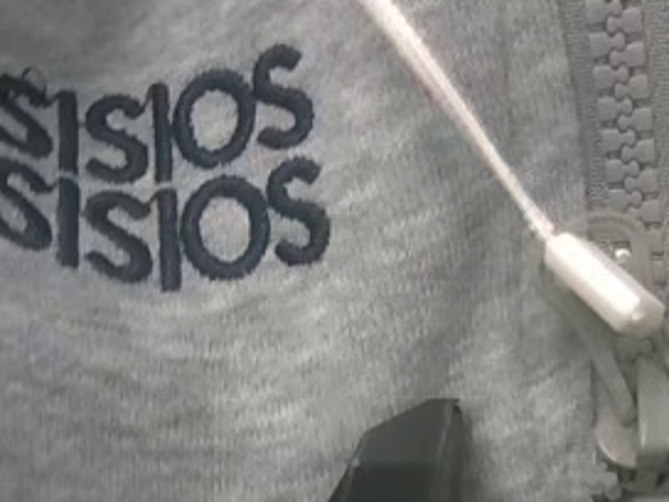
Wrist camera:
> How long would a straight line from point (330, 232) to point (8, 109) be?
[A] 58 mm
[B] 35 mm
[B]
> How long would a straight line from point (434, 84) to point (559, 237) be?
[A] 34 mm
[B] 21 mm
[B]
> How long would a straight line from point (502, 77) to point (180, 185) be?
[A] 164 mm
[B] 36 mm
[C] 99 mm
[D] 59 mm
[B]
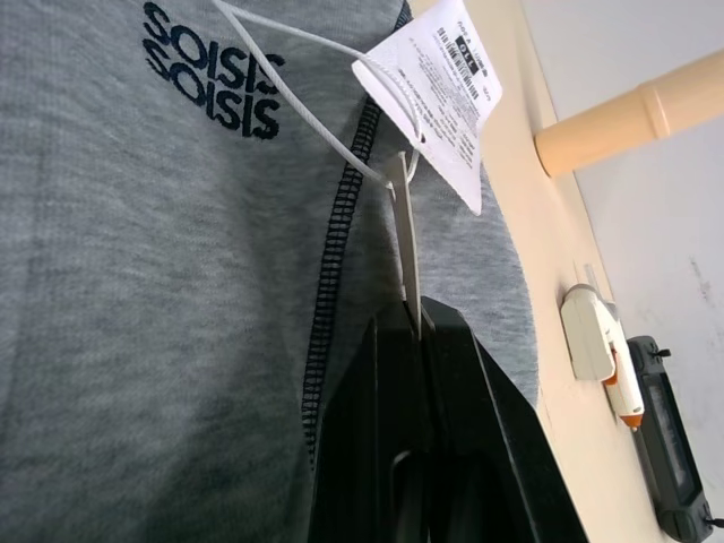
> How long would a straight line from point (385, 152) to point (179, 350) be?
[A] 47 mm
[B] 127 mm
[C] 77 mm
[D] 28 mm
[C]
> How long would a straight line from point (596, 229) to point (78, 500) be?
[A] 198 mm
[B] 107 mm
[C] 675 mm
[D] 365 mm
[C]
> How long would a straight line from point (553, 417) to point (178, 105) be?
[A] 66 mm
[B] 139 mm
[C] 292 mm
[C]
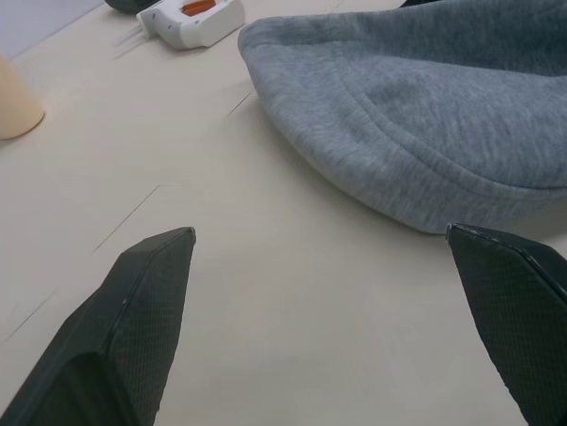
> How long would a straight line from point (561, 159) to point (153, 48) be?
[A] 424 mm
[B] 854 mm
[C] 1722 mm
[D] 3472 mm
[A]
> How long would a straight line from point (275, 30) to point (418, 178) be?
[A] 36 mm
[B] 17 mm
[C] 73 mm
[D] 151 mm
[D]
> How long would a straight line from point (321, 90) to point (535, 195) be?
[A] 240 mm
[B] 127 mm
[C] 849 mm
[D] 451 mm
[B]
